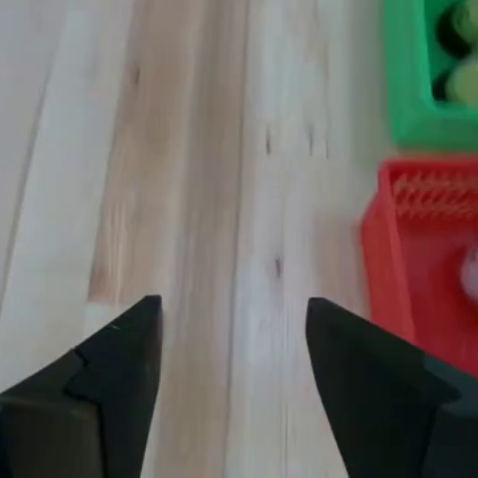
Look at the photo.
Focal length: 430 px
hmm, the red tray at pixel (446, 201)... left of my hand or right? right
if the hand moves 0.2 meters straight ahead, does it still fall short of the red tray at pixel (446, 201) nope
